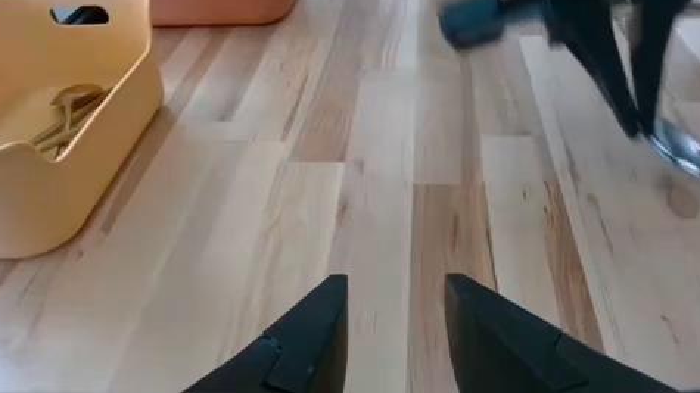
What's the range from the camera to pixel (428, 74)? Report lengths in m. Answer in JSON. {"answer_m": 0.388}
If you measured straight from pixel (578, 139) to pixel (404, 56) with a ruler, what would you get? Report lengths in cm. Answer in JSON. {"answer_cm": 16.4}
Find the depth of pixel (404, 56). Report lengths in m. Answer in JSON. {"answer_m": 0.411}
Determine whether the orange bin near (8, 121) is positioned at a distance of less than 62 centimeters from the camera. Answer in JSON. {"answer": true}
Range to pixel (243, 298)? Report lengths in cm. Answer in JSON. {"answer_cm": 24.5}
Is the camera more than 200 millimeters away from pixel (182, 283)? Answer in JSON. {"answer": true}
